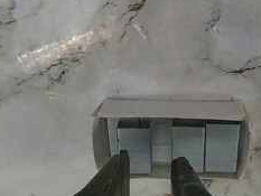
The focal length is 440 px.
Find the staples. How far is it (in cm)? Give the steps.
Position in the image: (187, 147)
Edges: (171, 149), (203, 149)
Span in the image = 203 - 171 = 32 px
Real span ~ 1.2 cm
Depth = focal length * real span / span in the image = 440 * 1.2 / 32 = 16.5 cm
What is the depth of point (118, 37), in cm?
15.8
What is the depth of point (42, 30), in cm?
15.7
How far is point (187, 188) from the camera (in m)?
0.108
